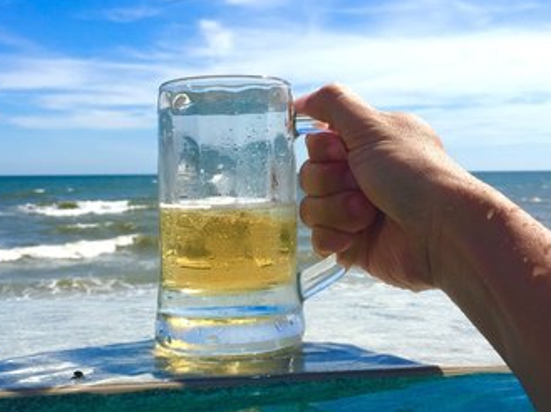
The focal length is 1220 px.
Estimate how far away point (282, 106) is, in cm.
66.3
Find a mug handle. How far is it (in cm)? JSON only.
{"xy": [330, 262], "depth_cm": 69.3}
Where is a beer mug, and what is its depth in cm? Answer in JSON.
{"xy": [230, 220], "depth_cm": 63.3}
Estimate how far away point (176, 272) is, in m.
0.643
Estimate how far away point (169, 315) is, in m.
0.652
